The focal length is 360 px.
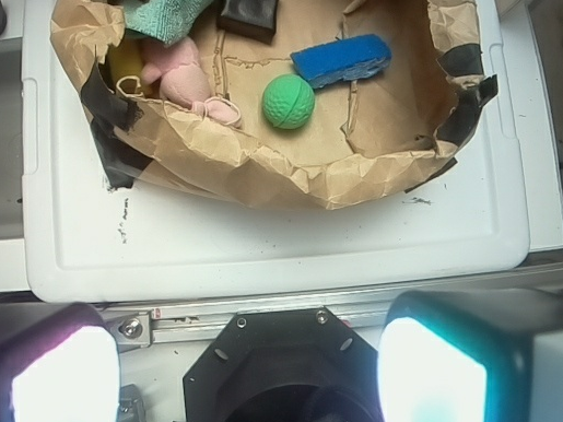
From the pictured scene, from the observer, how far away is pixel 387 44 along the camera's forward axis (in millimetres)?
296

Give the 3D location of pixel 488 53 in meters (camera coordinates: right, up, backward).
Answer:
(0.178, 0.135, -0.310)

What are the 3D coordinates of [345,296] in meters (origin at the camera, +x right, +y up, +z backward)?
(0.051, -0.068, -0.293)

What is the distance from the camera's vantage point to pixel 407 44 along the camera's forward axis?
0.959ft

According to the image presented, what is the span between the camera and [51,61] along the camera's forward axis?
0.273 metres

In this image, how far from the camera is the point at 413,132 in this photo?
0.294 meters

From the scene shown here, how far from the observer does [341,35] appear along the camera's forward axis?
11.72 inches

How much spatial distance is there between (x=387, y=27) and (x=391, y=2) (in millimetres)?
21

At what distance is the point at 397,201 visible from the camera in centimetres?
30.0

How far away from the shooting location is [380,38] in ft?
0.927

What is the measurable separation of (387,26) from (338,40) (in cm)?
5.1

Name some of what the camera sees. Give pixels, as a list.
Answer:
- black square block [250,6]
- pink soft toy [179,72]
- green ball [288,101]
- white lid [267,243]
- blue sponge [343,59]
- crumpled brown paper bag [267,166]

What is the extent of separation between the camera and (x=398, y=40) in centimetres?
29.5
